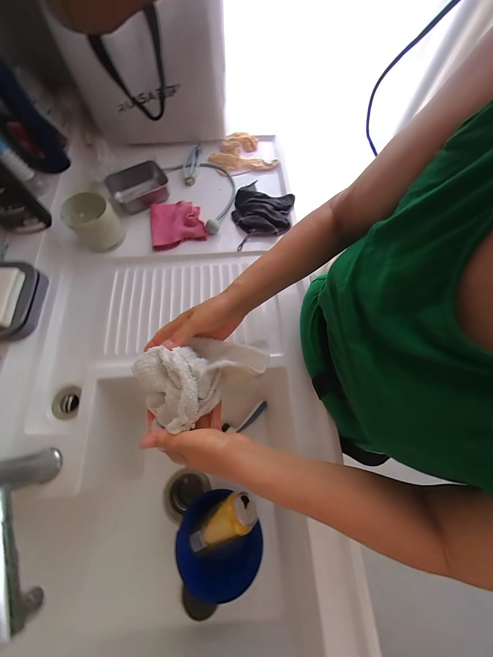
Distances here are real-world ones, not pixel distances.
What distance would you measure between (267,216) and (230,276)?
0.163 meters

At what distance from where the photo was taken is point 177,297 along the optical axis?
557 millimetres

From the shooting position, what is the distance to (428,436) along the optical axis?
0.185 metres

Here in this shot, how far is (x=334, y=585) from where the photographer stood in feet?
1.673

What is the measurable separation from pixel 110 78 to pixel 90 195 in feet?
0.755

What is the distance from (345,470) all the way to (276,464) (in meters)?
0.096

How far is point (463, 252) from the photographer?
162 mm

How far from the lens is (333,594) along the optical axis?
0.496m

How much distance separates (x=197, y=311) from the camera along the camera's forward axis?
32.8 cm

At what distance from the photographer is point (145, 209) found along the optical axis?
1.865ft

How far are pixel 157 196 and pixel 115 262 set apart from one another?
18.6 cm

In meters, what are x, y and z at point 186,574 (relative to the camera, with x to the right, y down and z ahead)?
(-0.115, 0.466, 0.445)

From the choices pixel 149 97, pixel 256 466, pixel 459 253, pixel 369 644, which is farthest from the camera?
pixel 149 97

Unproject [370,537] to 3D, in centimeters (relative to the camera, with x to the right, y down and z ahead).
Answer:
(12.6, 21.3, 23.9)

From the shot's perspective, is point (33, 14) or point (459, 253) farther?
point (33, 14)

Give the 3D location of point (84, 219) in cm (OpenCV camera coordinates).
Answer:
(-36.7, -24.8, 52.0)

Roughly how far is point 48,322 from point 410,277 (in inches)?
23.26

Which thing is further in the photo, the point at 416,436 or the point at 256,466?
the point at 256,466

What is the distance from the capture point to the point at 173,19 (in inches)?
17.63

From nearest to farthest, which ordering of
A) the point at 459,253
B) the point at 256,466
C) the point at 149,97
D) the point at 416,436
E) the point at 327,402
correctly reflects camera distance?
the point at 459,253 < the point at 416,436 < the point at 256,466 < the point at 327,402 < the point at 149,97

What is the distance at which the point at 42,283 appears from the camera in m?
0.455

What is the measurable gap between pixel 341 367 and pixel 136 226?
555 millimetres

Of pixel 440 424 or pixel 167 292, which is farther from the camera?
pixel 167 292
